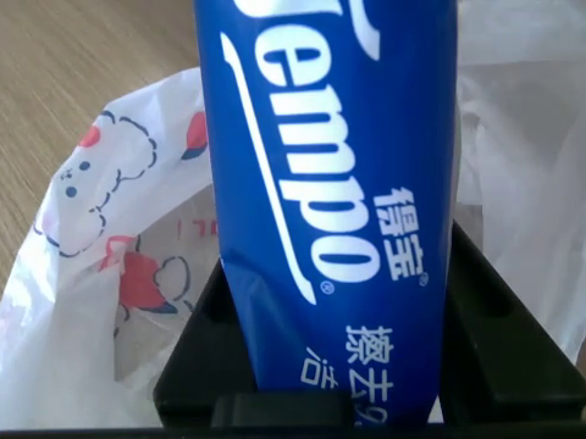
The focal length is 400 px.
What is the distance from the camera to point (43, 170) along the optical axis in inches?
9.72

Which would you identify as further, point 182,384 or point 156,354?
point 156,354

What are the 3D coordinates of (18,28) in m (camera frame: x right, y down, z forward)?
(-0.203, -0.142, 0.300)

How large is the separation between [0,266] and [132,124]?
0.380 ft

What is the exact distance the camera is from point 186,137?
20.8 centimetres

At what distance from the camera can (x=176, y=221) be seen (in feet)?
0.74

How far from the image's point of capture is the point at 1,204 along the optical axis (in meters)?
0.24

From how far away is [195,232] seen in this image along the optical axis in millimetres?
225

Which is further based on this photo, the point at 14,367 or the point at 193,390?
the point at 14,367

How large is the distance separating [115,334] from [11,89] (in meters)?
0.19

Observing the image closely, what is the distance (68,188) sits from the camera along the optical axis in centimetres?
18.0

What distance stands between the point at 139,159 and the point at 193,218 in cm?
4.5

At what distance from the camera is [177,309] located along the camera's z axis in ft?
0.68

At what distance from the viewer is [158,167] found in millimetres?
209

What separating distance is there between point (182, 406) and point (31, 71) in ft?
0.99

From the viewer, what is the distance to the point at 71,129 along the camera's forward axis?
0.26m

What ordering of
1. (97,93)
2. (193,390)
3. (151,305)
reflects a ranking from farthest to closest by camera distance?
(97,93), (151,305), (193,390)

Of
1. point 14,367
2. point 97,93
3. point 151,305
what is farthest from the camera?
point 97,93

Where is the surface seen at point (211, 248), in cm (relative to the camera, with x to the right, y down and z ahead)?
(-4.5, 1.6, 22.4)

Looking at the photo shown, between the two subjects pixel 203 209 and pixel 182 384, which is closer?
pixel 182 384

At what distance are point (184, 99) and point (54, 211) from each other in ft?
0.26

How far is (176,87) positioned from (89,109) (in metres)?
0.11

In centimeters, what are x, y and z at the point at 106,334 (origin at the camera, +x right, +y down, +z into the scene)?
(-9.1, 5.7, 19.9)
